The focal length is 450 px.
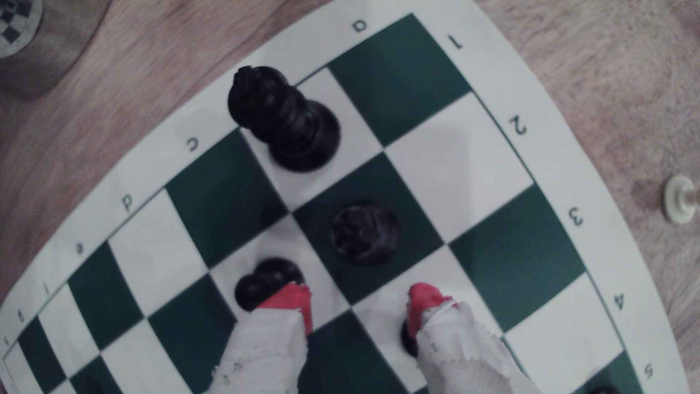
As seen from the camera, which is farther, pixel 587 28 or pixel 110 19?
pixel 110 19

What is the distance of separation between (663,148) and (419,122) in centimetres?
10.0

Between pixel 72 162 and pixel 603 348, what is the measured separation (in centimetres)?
23.5

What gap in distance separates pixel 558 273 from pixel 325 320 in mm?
81

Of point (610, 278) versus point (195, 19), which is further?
point (195, 19)

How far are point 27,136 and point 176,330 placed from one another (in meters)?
0.142

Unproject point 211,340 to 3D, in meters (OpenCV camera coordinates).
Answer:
(-0.057, 0.049, 0.150)

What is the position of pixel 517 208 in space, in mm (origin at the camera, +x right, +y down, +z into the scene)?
(50, 1, 143)

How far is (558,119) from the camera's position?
0.467 feet

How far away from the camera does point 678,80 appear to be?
138 millimetres

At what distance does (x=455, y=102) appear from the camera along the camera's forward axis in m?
0.147

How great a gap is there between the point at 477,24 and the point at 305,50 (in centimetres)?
6.3

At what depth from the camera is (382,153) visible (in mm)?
148

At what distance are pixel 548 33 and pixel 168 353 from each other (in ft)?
0.625

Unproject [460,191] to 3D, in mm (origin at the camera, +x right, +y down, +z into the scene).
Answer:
(30, -5, 145)

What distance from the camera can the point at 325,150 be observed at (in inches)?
5.65

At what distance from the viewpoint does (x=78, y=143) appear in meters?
0.163

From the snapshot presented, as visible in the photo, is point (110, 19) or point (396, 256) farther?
point (110, 19)

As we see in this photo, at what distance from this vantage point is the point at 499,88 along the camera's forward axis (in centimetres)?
14.5

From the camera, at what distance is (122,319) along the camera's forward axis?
15.4cm

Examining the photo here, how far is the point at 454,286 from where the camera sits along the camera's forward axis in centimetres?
14.3
